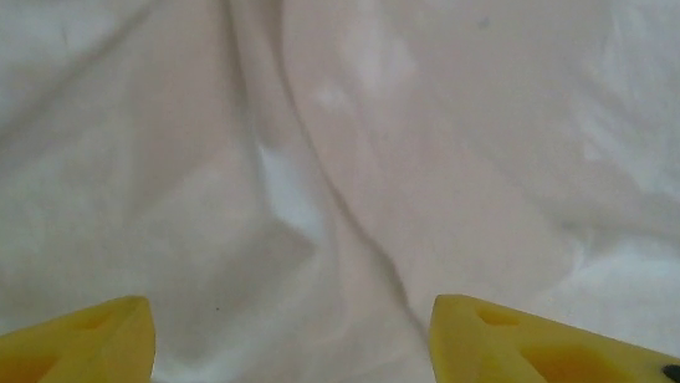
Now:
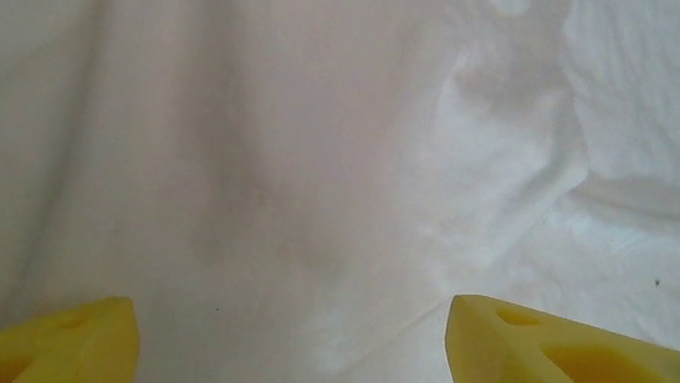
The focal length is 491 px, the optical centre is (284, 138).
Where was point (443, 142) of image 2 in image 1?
out of view
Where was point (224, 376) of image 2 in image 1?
out of view
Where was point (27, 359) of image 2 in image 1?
on the gripper
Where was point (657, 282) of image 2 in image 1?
out of view
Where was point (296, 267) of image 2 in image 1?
out of view
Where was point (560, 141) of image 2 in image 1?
out of view
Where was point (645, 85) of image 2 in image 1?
out of view
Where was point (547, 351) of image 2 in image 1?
on the gripper
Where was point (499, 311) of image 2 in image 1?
on the gripper
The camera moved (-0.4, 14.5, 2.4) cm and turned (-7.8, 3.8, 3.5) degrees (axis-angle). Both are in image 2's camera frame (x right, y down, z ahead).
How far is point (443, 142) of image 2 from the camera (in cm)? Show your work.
Same point in image 1: out of view, so can't triangulate
Depth by eye: about 16.5 cm
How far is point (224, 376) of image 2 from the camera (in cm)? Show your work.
Same point in image 1: out of view, so can't triangulate
Depth by eye: about 11.8 cm
